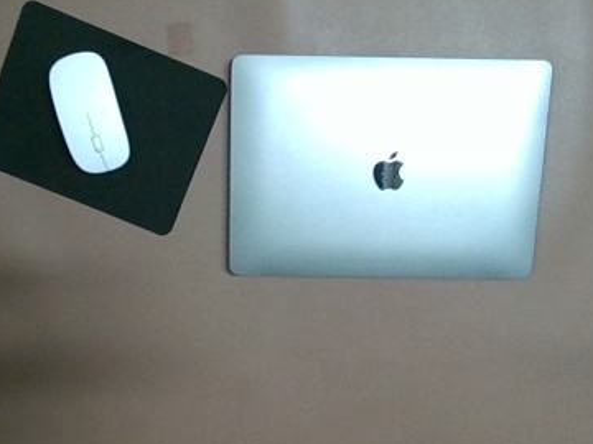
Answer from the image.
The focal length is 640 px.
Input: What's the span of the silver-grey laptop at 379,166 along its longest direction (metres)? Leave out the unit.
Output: 0.300
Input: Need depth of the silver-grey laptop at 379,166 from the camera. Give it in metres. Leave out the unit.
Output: 0.615
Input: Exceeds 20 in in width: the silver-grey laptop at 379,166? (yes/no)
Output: no
